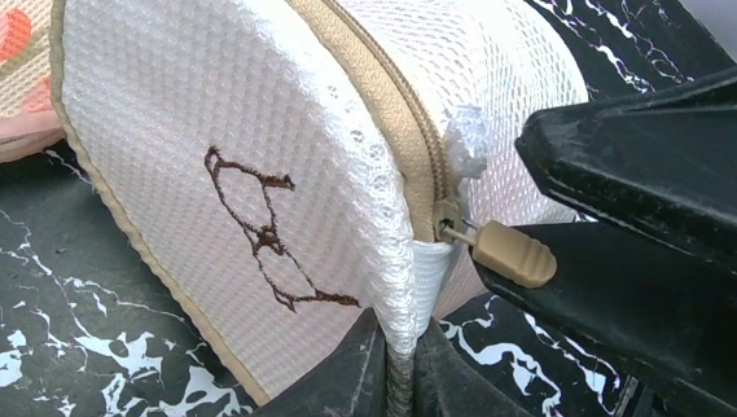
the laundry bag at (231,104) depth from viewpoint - 5.3 inches
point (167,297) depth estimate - 11.1 inches
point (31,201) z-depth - 10.7 inches
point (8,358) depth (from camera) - 9.9 inches
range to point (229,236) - 6.6 inches
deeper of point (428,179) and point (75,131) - point (75,131)
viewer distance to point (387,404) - 4.7 inches
